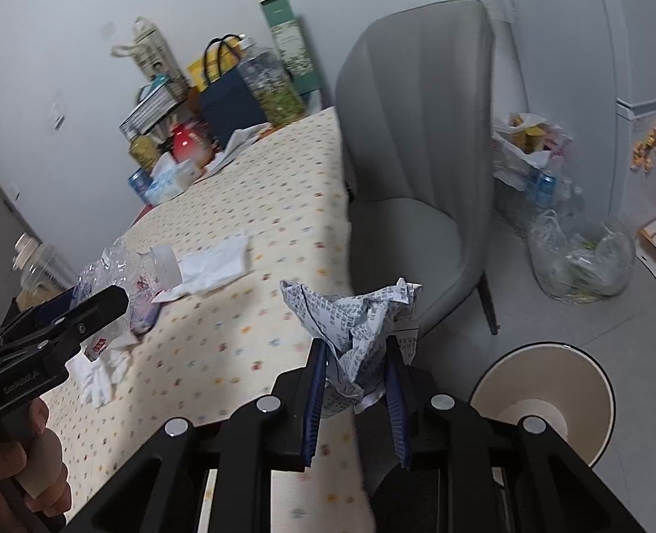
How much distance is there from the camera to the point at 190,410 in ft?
0.67

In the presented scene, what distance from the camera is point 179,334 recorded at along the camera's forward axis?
280 millimetres

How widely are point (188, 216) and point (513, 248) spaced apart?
1.05 metres

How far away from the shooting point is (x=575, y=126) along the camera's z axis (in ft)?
2.17

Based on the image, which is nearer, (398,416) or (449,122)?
(398,416)

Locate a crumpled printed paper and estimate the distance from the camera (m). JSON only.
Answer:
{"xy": [352, 319], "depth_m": 0.108}

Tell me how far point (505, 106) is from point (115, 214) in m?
1.75

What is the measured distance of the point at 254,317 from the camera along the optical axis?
0.795 feet

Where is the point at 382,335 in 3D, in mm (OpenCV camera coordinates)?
(20, 25, 110)

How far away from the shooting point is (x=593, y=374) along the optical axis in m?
0.32

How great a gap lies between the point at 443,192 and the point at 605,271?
0.53 metres

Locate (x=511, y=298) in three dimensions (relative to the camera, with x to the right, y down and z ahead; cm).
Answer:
(60.0, 10.6, 88.1)

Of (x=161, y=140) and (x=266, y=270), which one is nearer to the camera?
(x=266, y=270)

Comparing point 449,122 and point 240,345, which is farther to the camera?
point 449,122

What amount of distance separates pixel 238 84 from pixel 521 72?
97.4cm

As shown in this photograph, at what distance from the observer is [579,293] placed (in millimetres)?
717

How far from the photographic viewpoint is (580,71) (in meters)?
0.50

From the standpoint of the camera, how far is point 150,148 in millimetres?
817

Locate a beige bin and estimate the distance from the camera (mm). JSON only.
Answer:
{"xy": [547, 409], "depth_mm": 459}
